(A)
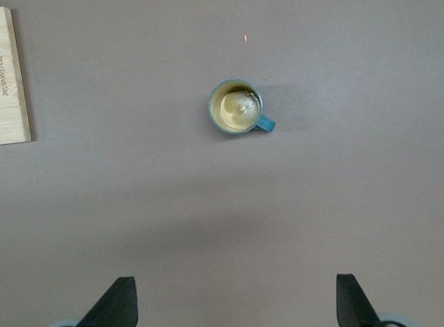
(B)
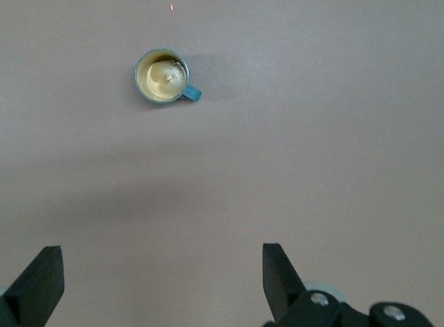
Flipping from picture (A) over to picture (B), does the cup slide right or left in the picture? left
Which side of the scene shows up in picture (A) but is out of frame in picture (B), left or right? left
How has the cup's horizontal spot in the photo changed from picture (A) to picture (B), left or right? left
